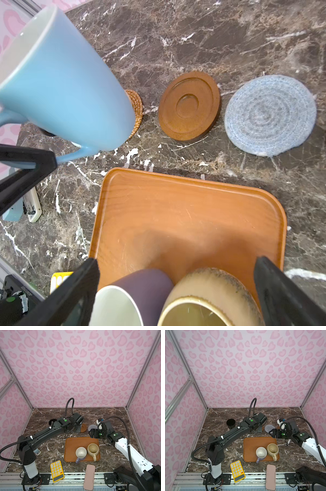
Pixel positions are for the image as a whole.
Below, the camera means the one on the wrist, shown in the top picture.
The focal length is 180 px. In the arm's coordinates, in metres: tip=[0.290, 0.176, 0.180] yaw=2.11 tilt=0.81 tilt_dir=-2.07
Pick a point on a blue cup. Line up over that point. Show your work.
Blue cup: pixel (57, 84)
Spot straight below the gripper: (235, 230)
Error right in the image ~ -0.078 m
Error up in the image ~ 0.106 m
Image right, in the arm's axes = (cos(yaw), sin(yaw)) = (cos(2.11), sin(2.11)) = (-0.513, 0.858)
Image up, in the arm's axes = (-sin(yaw), cos(yaw)) = (-0.858, -0.513)
Move = error right * image right + error up * image up = -0.078 * (-0.513, 0.858) + 0.106 * (-0.858, -0.513) = (-0.051, -0.121) m
New position = tip + move = (0.290, 0.176) + (-0.051, -0.121) = (0.239, 0.055) m
Distance to move = sqrt((-0.051)**2 + (-0.121)**2) = 0.131 m
Already lined up (within 0.02 m)? 0.131 >= 0.02, so no
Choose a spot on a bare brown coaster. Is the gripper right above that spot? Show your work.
Bare brown coaster: pixel (189, 105)
Spot straight below the gripper: (235, 230)
Error right in the image ~ -0.062 m
Error up in the image ~ 0.179 m
Image right, in the arm's axes = (cos(yaw), sin(yaw)) = (cos(2.11), sin(2.11)) = (-0.513, 0.858)
Image up, in the arm's axes = (-sin(yaw), cos(yaw)) = (-0.858, -0.513)
Move = error right * image right + error up * image up = -0.062 * (-0.513, 0.858) + 0.179 * (-0.858, -0.513) = (-0.122, -0.145) m
New position = tip + move = (0.290, 0.176) + (-0.122, -0.145) = (0.168, 0.031) m
Distance to move = sqrt((-0.122)**2 + (-0.145)**2) = 0.189 m
Lined up (within 0.02 m)? 0.189 >= 0.02, so no
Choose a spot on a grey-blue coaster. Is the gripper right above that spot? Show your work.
Grey-blue coaster: pixel (270, 115)
Spot straight below the gripper: (235, 230)
Error right in the image ~ 0.054 m
Error up in the image ~ 0.139 m
Image right, in the arm's axes = (cos(yaw), sin(yaw)) = (cos(2.11), sin(2.11)) = (-0.513, 0.858)
Image up, in the arm's axes = (-sin(yaw), cos(yaw)) = (-0.858, -0.513)
Move = error right * image right + error up * image up = 0.054 * (-0.513, 0.858) + 0.139 * (-0.858, -0.513) = (-0.147, -0.025) m
New position = tip + move = (0.290, 0.176) + (-0.147, -0.025) = (0.143, 0.151) m
Distance to move = sqrt((-0.147)**2 + (-0.025)**2) = 0.149 m
Lined up (within 0.02 m)? 0.149 >= 0.02, so no
